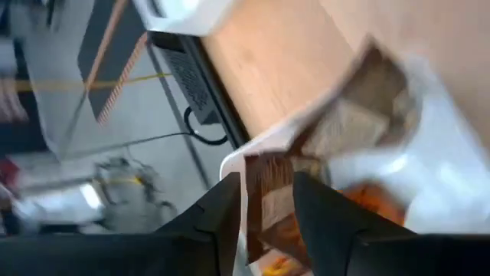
Operator: How far ahead of the fingertips is the brown packet at (269, 206), measured along the gripper's pointing direction? A rough figure will do. Use a full sentence.
Robot: The brown packet at (269, 206) lies ahead of the gripper tips, along the gripper axis, by 71 mm.
Operator: Is moving up or moving down in the wrist cam view what aims the gripper at the brown packet at (269, 206)? Use a full sentence.
Robot: In my own camera frame, to point at the brown packet at (269, 206) I have to go down.
